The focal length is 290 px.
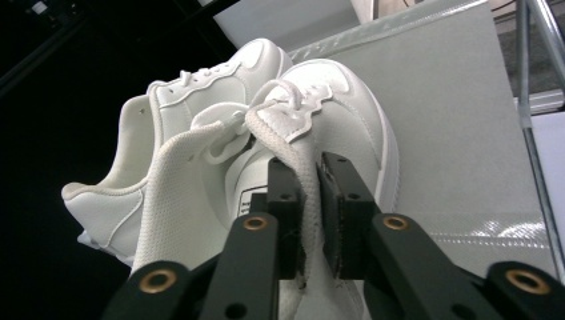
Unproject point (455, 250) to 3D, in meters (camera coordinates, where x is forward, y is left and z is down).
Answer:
(0.145, -0.087, 0.046)

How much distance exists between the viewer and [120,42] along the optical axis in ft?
3.933

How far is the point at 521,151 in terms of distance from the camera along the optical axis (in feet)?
0.519

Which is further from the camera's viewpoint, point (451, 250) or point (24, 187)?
point (24, 187)

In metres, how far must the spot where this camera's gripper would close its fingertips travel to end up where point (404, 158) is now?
0.112

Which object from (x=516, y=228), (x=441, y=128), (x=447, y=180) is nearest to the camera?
(x=516, y=228)

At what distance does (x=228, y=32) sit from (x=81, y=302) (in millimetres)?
1375

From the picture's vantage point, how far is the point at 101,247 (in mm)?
205

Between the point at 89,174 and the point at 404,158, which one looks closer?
the point at 404,158

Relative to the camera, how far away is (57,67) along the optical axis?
1.043m

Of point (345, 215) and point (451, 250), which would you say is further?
point (451, 250)

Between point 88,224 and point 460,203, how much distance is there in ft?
0.758

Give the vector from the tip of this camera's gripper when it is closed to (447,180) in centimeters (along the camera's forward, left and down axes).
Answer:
(5.8, -8.9, 0.6)

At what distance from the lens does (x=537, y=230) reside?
0.438ft

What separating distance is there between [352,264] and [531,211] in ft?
0.396

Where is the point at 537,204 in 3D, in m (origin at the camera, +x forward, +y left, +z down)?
(0.140, -0.124, 0.022)

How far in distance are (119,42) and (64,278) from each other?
0.926 metres

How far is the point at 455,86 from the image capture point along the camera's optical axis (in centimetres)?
20.9

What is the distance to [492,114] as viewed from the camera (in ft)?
0.592

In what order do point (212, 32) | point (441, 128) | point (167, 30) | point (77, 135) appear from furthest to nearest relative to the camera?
point (212, 32) > point (167, 30) > point (77, 135) > point (441, 128)

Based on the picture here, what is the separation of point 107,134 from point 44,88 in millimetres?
248

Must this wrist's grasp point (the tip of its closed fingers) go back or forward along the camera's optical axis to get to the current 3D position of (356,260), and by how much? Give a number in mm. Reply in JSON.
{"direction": "back", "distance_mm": 37}

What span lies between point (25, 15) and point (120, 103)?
0.399m

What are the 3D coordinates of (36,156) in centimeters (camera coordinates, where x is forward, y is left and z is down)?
(97.4, 83.2, -0.9)

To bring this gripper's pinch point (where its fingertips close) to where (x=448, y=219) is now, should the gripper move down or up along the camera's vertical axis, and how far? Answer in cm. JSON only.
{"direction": "down", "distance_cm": 2.6}

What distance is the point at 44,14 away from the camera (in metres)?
1.039

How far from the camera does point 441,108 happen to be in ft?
0.668
